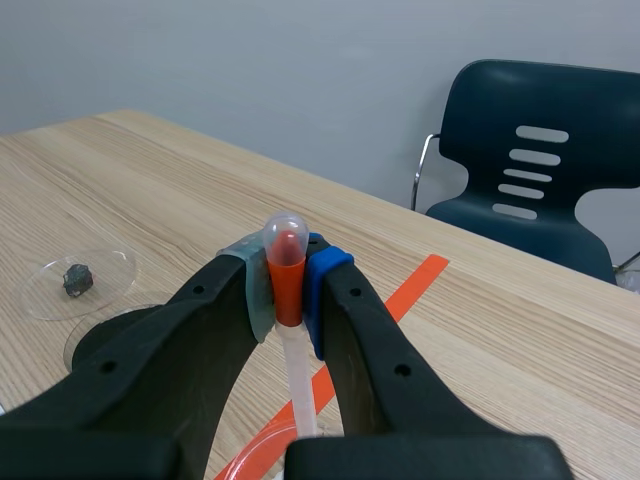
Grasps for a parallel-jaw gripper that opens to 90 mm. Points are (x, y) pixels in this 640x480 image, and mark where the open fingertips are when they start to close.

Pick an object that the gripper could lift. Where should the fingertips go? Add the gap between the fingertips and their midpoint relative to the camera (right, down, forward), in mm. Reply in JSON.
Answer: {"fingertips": [[59, 284], [100, 288]], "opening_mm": 37, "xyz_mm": [-211, 42, 331]}

